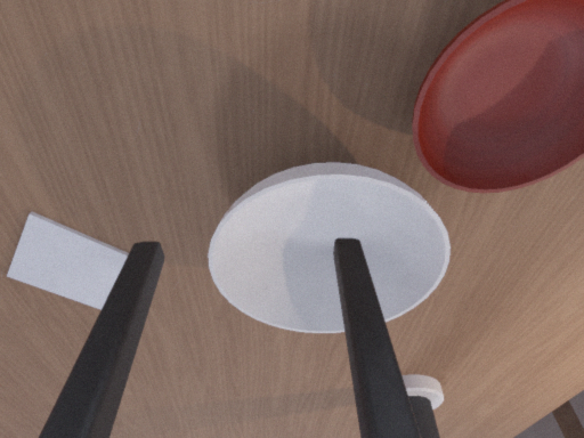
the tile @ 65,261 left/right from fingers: 19.4 cm left.
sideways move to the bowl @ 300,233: 2.3 cm right.
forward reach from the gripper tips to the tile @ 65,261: 15.6 cm.
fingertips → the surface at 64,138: 21.8 cm.
